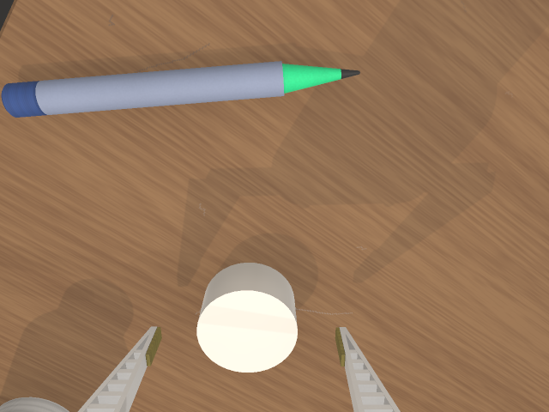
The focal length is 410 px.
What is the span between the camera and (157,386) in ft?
0.740

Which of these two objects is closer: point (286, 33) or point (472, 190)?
point (286, 33)

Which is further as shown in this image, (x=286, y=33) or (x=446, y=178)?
(x=446, y=178)

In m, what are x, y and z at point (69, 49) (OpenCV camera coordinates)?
(-0.081, -0.062, 0.161)

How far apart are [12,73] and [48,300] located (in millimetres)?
108

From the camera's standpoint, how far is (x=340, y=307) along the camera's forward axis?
208mm

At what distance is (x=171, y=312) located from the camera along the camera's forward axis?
0.208m

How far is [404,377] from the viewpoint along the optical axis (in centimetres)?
22.6

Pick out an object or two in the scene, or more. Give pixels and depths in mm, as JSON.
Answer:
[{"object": "marker", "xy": [164, 87], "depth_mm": 155}, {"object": "cylinder", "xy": [248, 318], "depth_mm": 181}]

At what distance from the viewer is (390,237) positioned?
0.194 metres

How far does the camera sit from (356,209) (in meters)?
0.189

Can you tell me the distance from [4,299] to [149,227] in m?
0.085

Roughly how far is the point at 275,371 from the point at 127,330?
0.082 meters

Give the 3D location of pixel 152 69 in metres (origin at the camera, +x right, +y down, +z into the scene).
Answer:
(-0.049, -0.055, 0.165)

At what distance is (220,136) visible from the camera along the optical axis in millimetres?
175

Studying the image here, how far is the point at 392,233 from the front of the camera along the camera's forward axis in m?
0.193

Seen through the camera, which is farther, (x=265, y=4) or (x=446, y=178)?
(x=446, y=178)

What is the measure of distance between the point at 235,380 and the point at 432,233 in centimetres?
13.1
